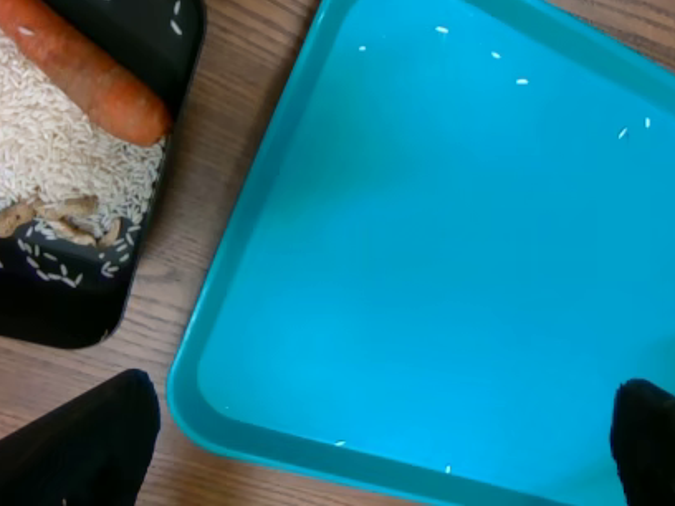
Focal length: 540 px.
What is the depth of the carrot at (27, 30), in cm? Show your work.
Physical span ≈ 2.1 cm
Endpoints: (16, 44), (48, 6)
Apparent span = √((48 - 16)² + (44 - 6)²) = 50 px
Depth = focal length × physical span / apparent span = 540 × 2.1 / 50 = 22.7 cm
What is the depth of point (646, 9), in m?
0.288
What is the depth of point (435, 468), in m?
0.366
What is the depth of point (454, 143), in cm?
29.3
